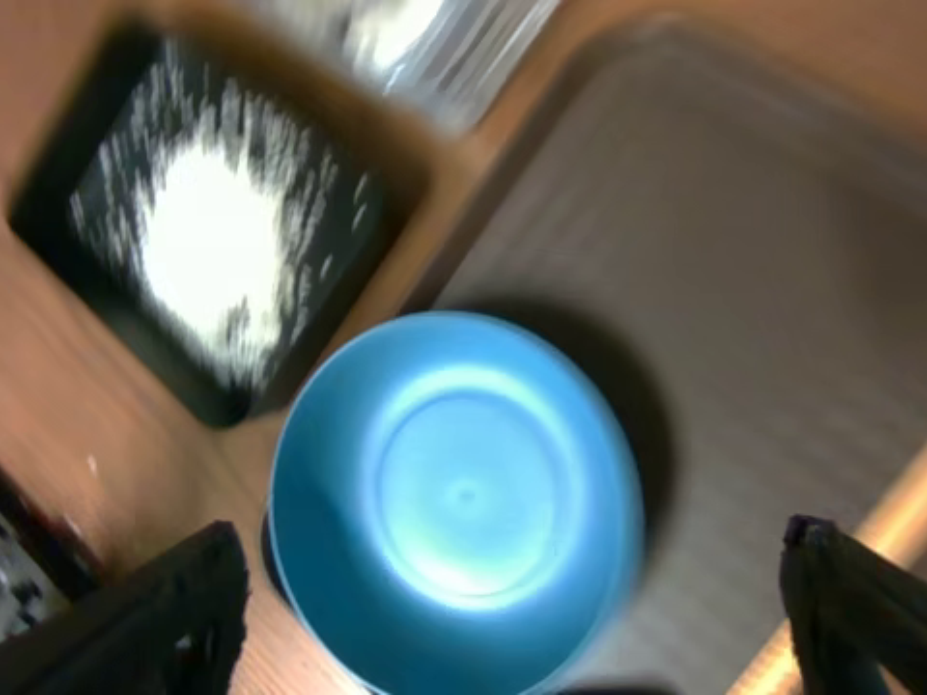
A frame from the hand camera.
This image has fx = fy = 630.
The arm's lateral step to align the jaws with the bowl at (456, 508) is 2.7 centimeters to the left.
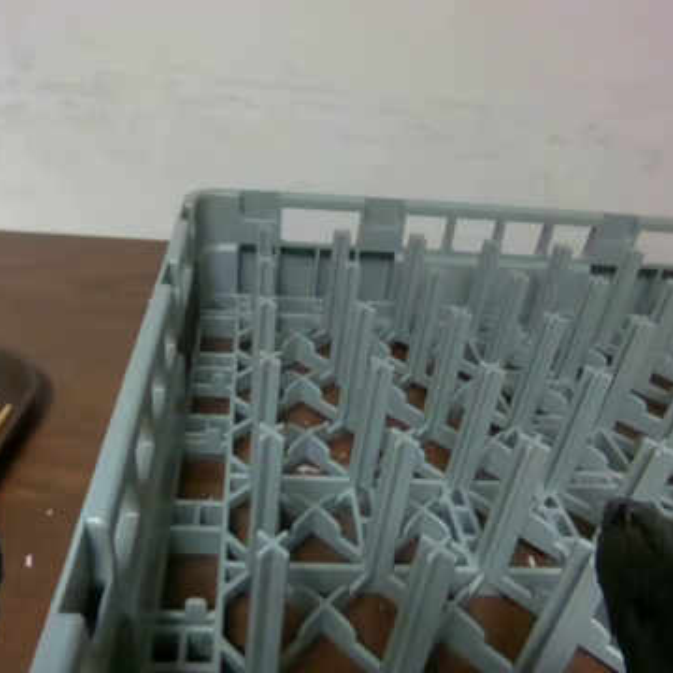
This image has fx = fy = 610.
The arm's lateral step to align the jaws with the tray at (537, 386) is 14.8 centimeters to the right.
